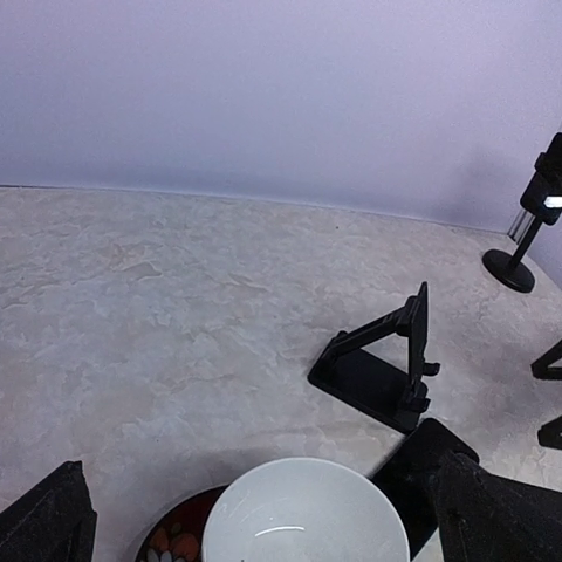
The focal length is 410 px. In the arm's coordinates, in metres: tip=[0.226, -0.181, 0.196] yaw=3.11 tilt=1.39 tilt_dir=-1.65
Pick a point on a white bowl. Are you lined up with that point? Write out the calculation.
White bowl: pixel (295, 509)
Where the gripper would land if lowered straight down: below the image
Gap right in the image ≈ 0.057 m
Gap up in the image ≈ 0.055 m
Image right, in the arm's axes = (cos(yaw), sin(yaw)) = (cos(3.11), sin(3.11)) = (-1.000, 0.032)
Image up, in the arm's axes = (-sin(yaw), cos(yaw)) = (-0.032, -1.000)
Move = gap right · image right + gap up · image up = 0.057 · (-1.000, 0.032) + 0.055 · (-0.032, -1.000) = (-0.059, -0.053) m
New position = tip + move = (0.226, -0.181) + (-0.059, -0.053) = (0.167, -0.234) m
Distance to move = √((-0.059)² + (-0.053)²) = 0.079 m
Lined up (within 0.02 m)? 0.079 ≥ 0.02, so no
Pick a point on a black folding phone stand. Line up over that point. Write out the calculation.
Black folding phone stand: pixel (391, 395)
Where the gripper would land if lowered straight down: below the image
Gap right in the image ≈ 0.175 m
Gap up in the image ≈ 0.191 m
Image right, in the arm's axes = (cos(yaw), sin(yaw)) = (cos(3.11), sin(3.11)) = (-1.000, 0.032)
Image up, in the arm's axes = (-sin(yaw), cos(yaw)) = (-0.032, -1.000)
Move = gap right · image right + gap up · image up = 0.175 · (-1.000, 0.032) + 0.191 · (-0.032, -1.000) = (-0.181, -0.185) m
New position = tip + move = (0.226, -0.181) + (-0.181, -0.185) = (0.045, -0.366) m
Distance to move = √((-0.181)² + (-0.185)²) = 0.259 m
Lined up already (within 0.02 m)? 0.259 ≥ 0.02, so no
